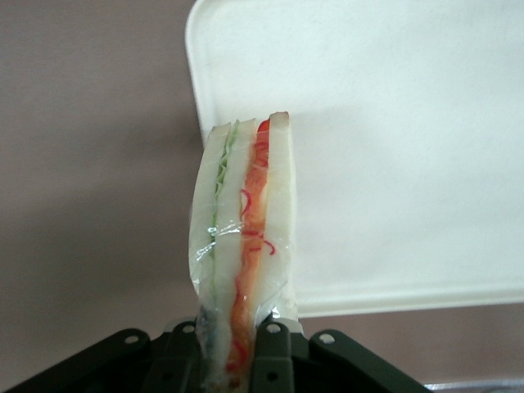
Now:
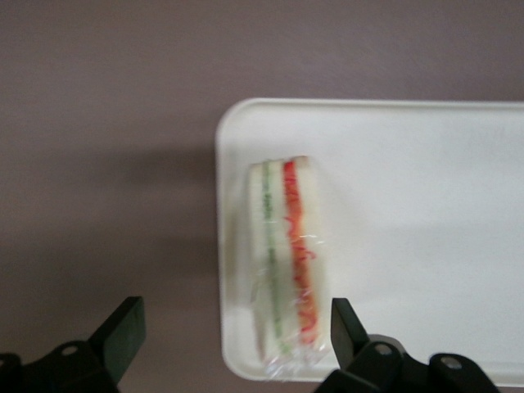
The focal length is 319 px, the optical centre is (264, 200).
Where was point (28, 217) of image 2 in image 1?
[5, 169]
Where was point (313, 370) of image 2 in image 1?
[335, 299]
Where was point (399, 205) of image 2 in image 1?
[417, 103]
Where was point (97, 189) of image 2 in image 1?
[72, 127]
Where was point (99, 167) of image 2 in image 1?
[68, 101]
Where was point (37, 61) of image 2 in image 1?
out of view
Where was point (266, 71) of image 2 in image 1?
out of view
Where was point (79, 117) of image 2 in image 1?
[30, 41]
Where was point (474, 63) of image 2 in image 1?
out of view
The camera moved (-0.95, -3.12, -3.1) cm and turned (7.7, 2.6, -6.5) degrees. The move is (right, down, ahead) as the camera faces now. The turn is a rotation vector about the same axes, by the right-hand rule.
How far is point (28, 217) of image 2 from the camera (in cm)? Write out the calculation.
In image 1: (5, 169)
Lens distortion: small
With the camera's turn undone = (5, 169) rotated by (-7.7, -2.6, 6.5) degrees = (-14, 181)
Disparity in x = -14 − 28 = -42 px
Pixels from centre = -14 − 264 = -278 px
Depth = (focal length × move right − pixels from centre × move ahead) ÷ disparity = (319 × (-0.95) − (-278) × (-3.1)) ÷ (-42) = (-303.05 − 861.8) ÷ (-42) = -1164.85 ÷ (-42) = 27.7 cm
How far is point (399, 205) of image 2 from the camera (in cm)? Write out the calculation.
In image 1: (417, 103)
Lens distortion: small
With the camera's turn undone = (417, 103) rotated by (-7.7, -2.6, 6.5) degrees = (403, 166)
Disparity in y = 166 − 205 = -39 px
Pixels from centre = 166 − 200 = -34 px
Depth = (focal length × move down − pixels from centre × move ahead) ÷ disparity = (319 × (-3.12) − (-34) × (-3.1)) ÷ (-39) = (-995.28 − 105.4) ÷ (-39) = -1100.68 ÷ (-39) = 28.2 cm
